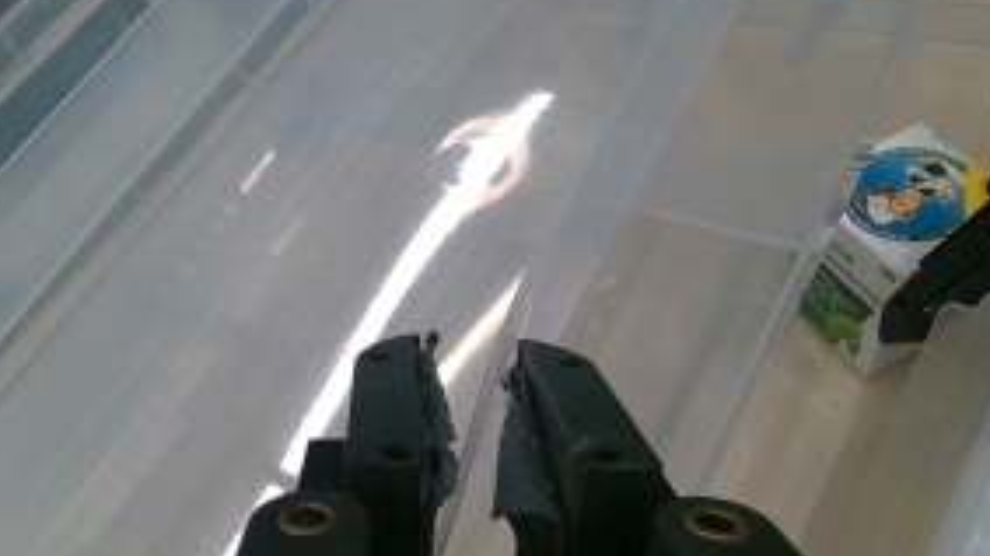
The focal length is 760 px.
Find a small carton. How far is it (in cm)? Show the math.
Location: (890, 246)
Edges: (844, 353), (935, 133)
Span in pixels = sqrt((935 - 844)^2 + (353 - 133)^2) = 238 px
Real span ≈ 7.8 cm
Depth = focal length * real span / span in pixels = 760 * 7.8 / 238 = 24.9 cm
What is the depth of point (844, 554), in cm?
24.9
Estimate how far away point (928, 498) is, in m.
0.25
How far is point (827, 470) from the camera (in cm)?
26.5
